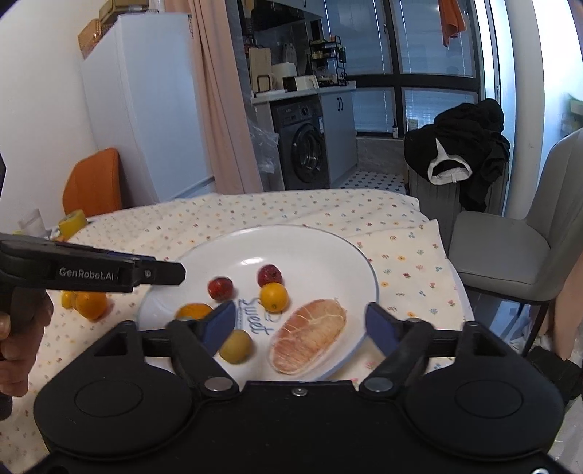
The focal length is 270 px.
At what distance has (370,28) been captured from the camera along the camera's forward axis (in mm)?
1984

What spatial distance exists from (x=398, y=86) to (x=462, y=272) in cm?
219.3

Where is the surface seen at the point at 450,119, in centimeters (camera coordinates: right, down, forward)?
(58.6, -47.2, 86.6)

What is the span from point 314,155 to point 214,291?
184.9 centimetres

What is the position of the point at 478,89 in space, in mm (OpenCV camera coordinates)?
(1574, -1328, 1729)

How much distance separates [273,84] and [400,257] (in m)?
1.765

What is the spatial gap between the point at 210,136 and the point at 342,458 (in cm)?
130.7

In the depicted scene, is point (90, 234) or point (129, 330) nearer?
point (129, 330)

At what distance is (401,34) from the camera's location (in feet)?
6.063

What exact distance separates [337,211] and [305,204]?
2.52 inches

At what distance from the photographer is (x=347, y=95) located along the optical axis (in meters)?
2.258

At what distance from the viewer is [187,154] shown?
1.096m

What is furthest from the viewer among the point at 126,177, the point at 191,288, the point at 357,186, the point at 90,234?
the point at 357,186

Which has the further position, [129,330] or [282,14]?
[282,14]

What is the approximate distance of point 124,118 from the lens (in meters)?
0.864

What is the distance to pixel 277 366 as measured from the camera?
0.174 meters

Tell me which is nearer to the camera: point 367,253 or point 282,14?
point 367,253

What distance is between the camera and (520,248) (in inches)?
27.25

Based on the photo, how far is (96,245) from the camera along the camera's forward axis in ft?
1.398

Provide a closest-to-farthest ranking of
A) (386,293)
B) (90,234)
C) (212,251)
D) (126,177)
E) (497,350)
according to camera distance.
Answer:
1. (497,350)
2. (386,293)
3. (212,251)
4. (90,234)
5. (126,177)

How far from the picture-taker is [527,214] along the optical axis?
2.599 ft

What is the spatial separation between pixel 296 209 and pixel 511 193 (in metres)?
0.986

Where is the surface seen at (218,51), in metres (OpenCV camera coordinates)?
(-0.381, -0.886, 1.006)
